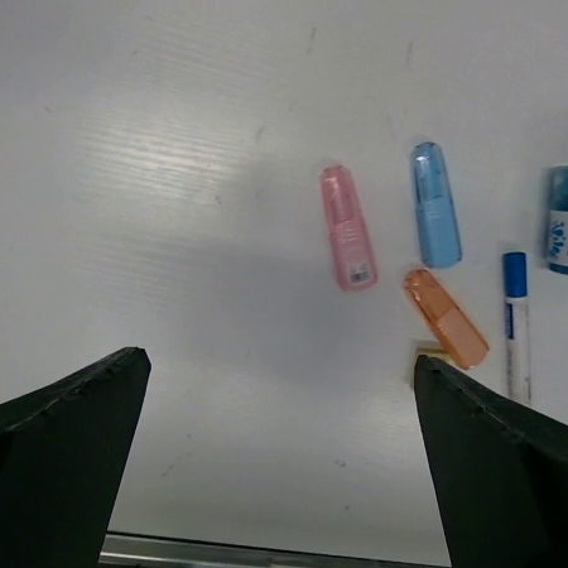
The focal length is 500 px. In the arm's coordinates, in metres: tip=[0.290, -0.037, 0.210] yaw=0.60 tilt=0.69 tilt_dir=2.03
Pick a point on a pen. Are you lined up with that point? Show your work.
Pen: at (515, 265)
Spot straight below the gripper: (257, 275)
Offset right in the image: about 0.182 m
Offset up in the image: about 0.008 m
Image right, in the arm's axes = (cos(yaw), sin(yaw)) = (cos(0.60), sin(0.60)) = (0.825, 0.565)
Image up, in the arm's axes = (-sin(yaw), cos(yaw)) = (-0.565, 0.825)
Move = offset right * image right + offset up * image up = 0.182 * (0.825, 0.565) + 0.008 * (-0.565, 0.825) = (0.146, 0.109) m
Target = tip + move = (0.290, -0.037) + (0.146, 0.109) = (0.436, 0.072) m
Length of the move = sqrt(0.146^2 + 0.109^2) = 0.182 m
Lined up (within 0.02 m)? 0.182 >= 0.02, so no
